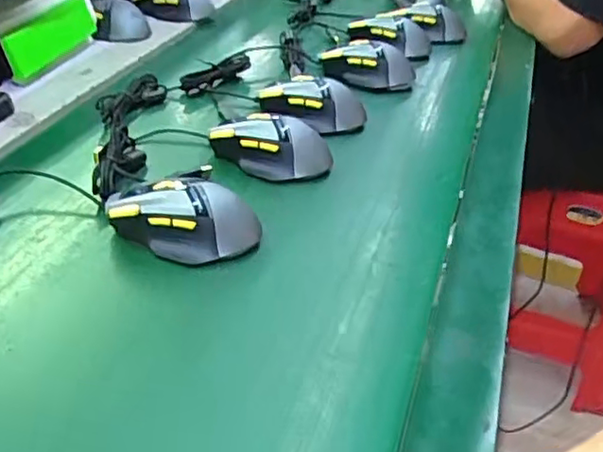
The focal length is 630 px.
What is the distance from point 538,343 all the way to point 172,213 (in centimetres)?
87.6

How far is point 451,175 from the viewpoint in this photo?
2.015 ft

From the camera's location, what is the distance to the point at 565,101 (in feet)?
3.151

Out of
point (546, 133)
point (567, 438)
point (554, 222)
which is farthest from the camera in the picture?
point (567, 438)

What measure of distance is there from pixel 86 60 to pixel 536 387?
1124 mm

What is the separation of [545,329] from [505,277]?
2.394ft

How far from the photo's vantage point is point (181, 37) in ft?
2.721

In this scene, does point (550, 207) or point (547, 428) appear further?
point (547, 428)

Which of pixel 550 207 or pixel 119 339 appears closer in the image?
pixel 119 339

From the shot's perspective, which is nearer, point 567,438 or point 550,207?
point 550,207

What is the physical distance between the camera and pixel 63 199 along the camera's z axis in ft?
1.691

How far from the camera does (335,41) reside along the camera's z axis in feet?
2.819

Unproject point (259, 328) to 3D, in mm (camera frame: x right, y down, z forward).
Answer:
(-33, 80, 489)

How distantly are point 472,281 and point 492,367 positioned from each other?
0.289ft

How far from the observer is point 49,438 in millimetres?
484

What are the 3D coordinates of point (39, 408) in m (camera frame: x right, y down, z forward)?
(-0.200, 0.140, 0.478)

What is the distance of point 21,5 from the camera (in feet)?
2.320

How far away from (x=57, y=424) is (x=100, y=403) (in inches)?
1.39

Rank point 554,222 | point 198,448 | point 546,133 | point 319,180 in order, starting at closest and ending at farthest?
1. point 198,448
2. point 319,180
3. point 546,133
4. point 554,222

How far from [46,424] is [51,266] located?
128 millimetres

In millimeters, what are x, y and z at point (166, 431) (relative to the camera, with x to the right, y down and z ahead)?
(-108, 165, 504)

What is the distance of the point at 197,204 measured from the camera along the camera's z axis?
1.525 ft

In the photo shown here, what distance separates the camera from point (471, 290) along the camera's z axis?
472 mm
